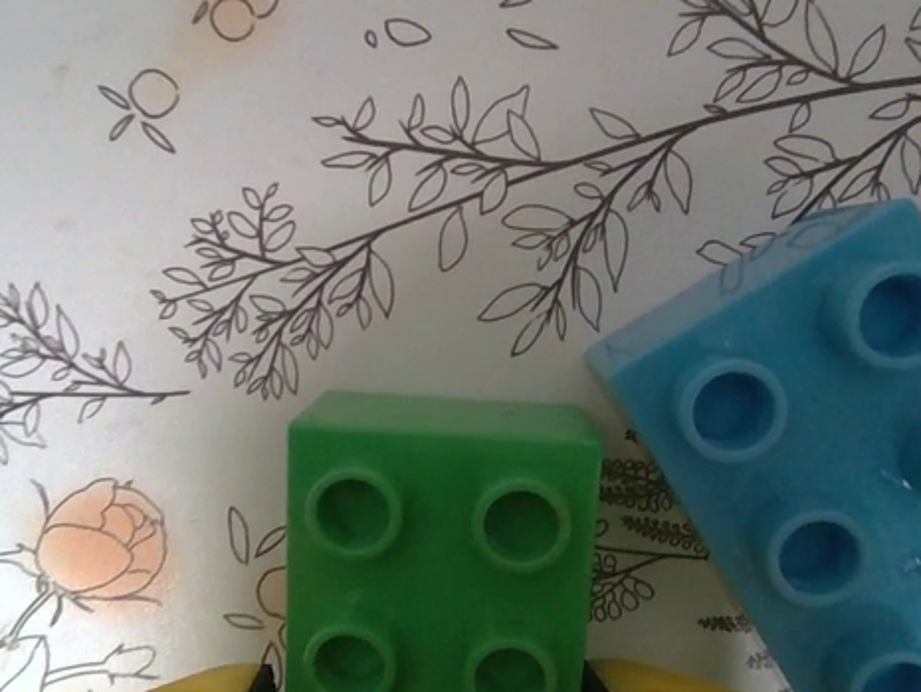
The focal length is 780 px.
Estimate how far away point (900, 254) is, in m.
0.068
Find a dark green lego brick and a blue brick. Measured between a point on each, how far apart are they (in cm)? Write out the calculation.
Dark green lego brick: pixel (444, 512), depth: about 8.0 cm
Blue brick: pixel (818, 397), depth: about 7.2 cm
Difference in the image plane: about 3.7 cm
Depth difference = 8.0 - 7.2 = 0.8 cm
Straight-line distance = sqrt(difference in the image plane^2 + depth difference^2) = sqrt(3.7^2 + 0.8^2) = 3.8 cm
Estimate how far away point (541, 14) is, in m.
0.086
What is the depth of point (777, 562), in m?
0.072
